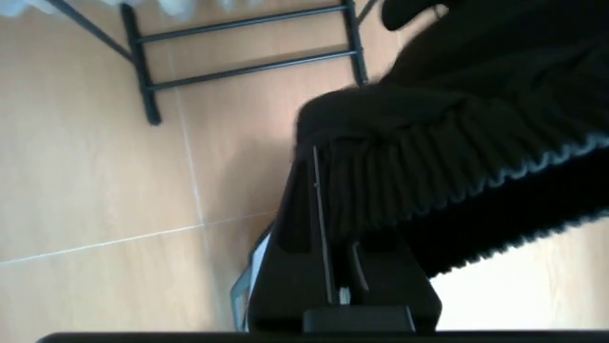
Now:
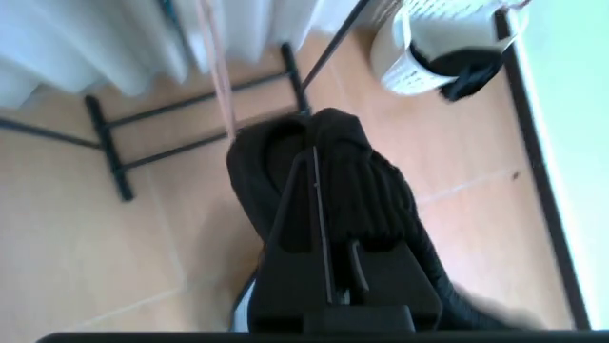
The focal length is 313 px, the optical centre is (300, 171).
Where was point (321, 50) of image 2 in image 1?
out of view
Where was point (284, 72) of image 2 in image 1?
[338, 6]
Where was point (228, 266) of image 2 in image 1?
[251, 210]
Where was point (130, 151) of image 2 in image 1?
[162, 71]
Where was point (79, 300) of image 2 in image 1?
[95, 220]
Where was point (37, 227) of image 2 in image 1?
[61, 138]
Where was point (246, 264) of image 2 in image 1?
[270, 211]
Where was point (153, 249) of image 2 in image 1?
[175, 179]
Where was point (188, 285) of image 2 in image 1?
[207, 223]
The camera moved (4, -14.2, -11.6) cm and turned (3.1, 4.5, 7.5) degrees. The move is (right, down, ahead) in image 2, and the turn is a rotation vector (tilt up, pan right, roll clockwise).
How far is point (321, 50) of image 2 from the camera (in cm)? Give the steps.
In image 1: out of view, so can't triangulate
Estimated depth ≈ 133.3 cm
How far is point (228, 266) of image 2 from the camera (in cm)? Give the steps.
In image 1: (251, 210)
Lens distortion: small
With the camera's turn undone = (251, 210) rotated by (-3.1, -4.5, -7.5) degrees = (232, 236)
Parallax in y = 236 - 266 = -30 px
Pixels from centre = 236 - 171 = 65 px
Depth = (focal length * move down - pixels from centre * move ahead) / parallax = (313 * (-14.2) - 65 * (-11.6)) / (-30) = (-4444.6 - (-754)) / (-30) = -3690.6 / (-30) = 123.0 cm
